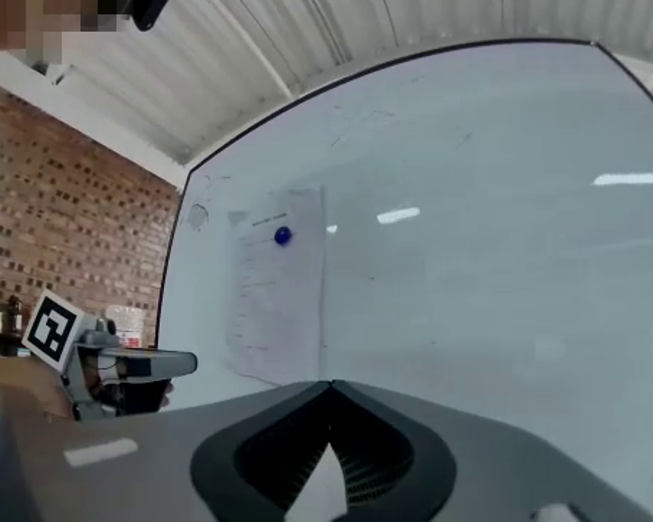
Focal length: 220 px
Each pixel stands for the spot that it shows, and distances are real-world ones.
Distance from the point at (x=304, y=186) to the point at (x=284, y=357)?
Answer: ~0.269 m.
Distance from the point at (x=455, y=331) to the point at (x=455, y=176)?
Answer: ~0.182 m.
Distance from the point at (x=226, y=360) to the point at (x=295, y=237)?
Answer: ~0.240 m.
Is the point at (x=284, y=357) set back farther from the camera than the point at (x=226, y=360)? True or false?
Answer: False.
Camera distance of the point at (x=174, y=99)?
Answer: ~1.309 m.
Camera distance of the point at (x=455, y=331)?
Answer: ~0.190 m.
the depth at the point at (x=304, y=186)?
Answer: ~0.355 m.
